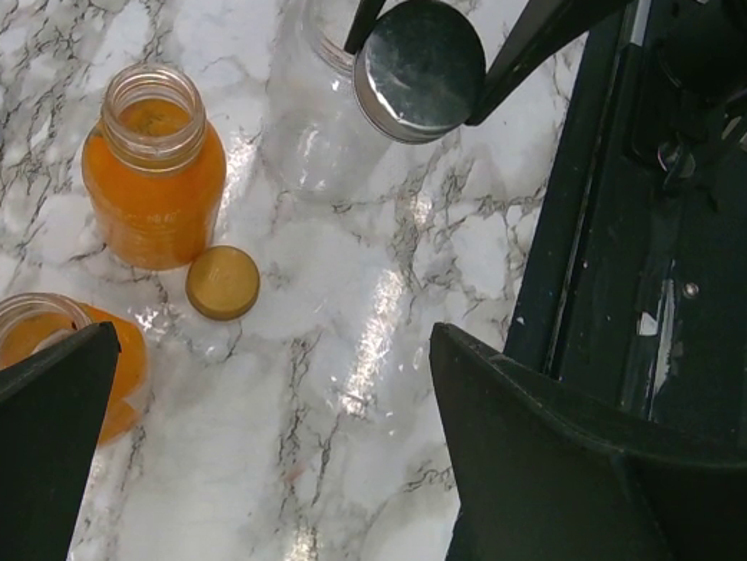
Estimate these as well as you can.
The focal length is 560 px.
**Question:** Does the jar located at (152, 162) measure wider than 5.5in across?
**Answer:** no

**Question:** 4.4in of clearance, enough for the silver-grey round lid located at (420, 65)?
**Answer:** yes

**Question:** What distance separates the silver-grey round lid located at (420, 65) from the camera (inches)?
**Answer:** 8.3

